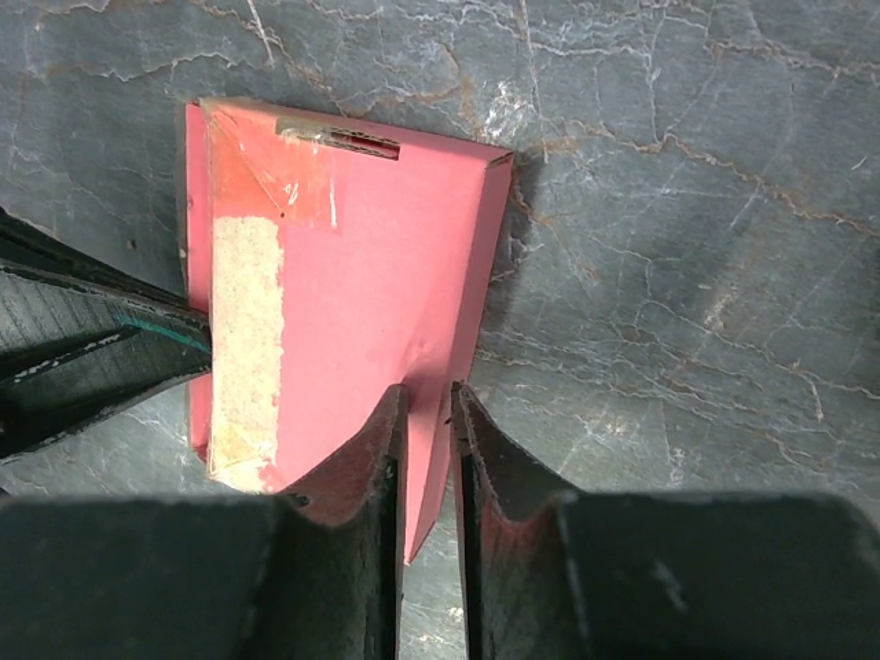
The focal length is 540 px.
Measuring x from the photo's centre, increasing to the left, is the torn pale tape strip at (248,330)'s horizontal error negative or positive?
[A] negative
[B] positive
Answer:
B
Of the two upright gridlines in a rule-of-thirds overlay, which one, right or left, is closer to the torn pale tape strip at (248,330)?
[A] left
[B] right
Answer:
A
